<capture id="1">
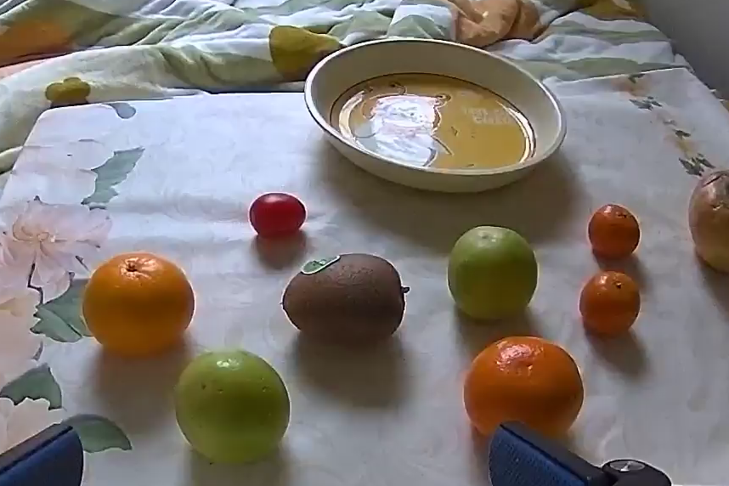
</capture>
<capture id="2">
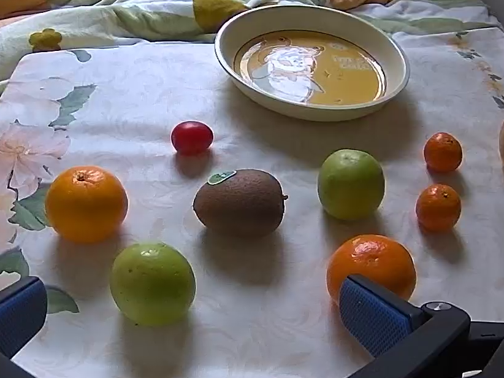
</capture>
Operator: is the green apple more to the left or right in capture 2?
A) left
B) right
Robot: A)
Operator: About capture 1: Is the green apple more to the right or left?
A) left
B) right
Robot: A)
